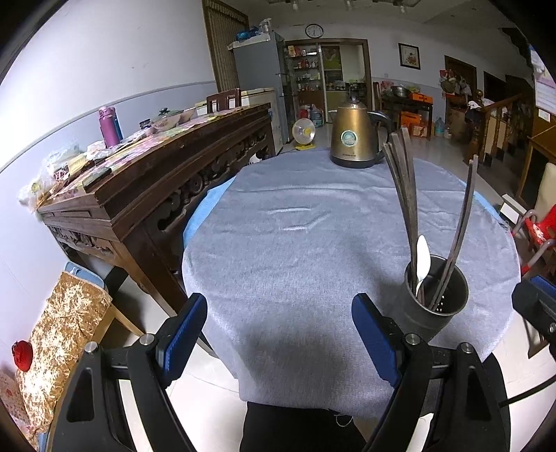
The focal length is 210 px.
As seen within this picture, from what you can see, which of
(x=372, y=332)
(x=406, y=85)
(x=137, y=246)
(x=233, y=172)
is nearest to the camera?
(x=372, y=332)

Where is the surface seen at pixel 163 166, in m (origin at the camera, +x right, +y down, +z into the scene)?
(-0.250, -0.158, 0.402)

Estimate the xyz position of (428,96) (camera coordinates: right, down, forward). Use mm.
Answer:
(2765, -2596, 2501)

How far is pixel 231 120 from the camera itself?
2.108 feet

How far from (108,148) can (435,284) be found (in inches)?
40.70

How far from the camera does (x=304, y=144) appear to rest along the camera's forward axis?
101.07 inches

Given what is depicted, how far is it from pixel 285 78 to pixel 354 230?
3.127m

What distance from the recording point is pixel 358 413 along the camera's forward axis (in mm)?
171

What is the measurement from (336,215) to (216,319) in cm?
30.9

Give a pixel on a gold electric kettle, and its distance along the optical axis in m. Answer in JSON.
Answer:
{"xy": [353, 141], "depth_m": 0.569}

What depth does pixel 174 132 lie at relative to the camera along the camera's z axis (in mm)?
498

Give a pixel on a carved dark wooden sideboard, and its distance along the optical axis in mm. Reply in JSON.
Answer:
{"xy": [146, 181], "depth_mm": 364}

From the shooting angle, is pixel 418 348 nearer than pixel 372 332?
Yes

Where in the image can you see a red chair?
[539, 229]

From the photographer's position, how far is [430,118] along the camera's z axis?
2.759 m

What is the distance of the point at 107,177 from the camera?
0.294 meters

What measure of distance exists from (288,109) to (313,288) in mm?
3189

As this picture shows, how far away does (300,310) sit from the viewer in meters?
0.281

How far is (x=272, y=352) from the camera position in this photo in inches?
9.43

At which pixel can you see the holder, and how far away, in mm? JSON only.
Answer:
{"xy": [434, 303], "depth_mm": 188}

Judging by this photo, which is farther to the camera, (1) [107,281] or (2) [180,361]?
(1) [107,281]
